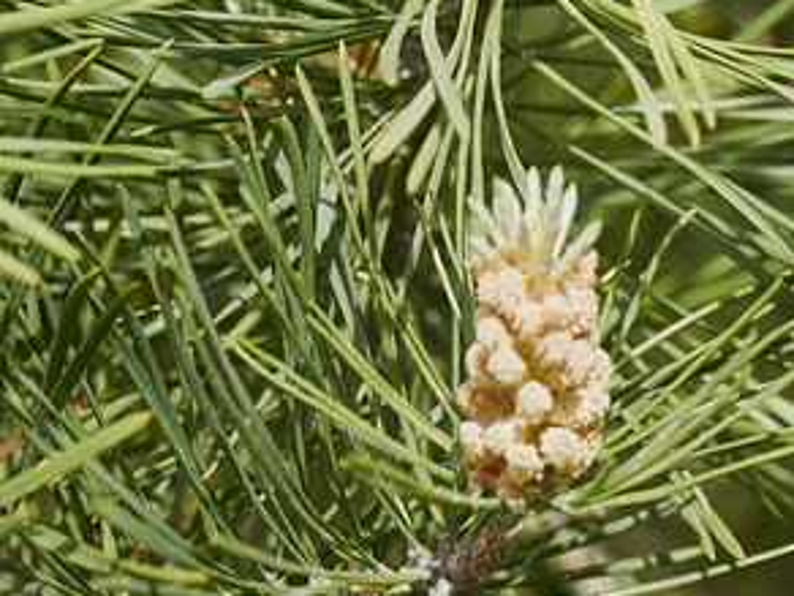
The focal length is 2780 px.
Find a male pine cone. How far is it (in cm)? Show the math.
Location: (534, 349)
Edge pixels: (523, 502), (537, 175)
Size in pixels = √((537 − 523)² + (502 − 175)²) = 327 px
Physical size ≈ 3.9 cm
Depth = focal length × physical size / size in pixels = 2780 × 3.9 / 327 = 33.2 cm
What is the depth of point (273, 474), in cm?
34.7
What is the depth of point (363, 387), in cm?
36.1
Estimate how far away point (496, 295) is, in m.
0.331
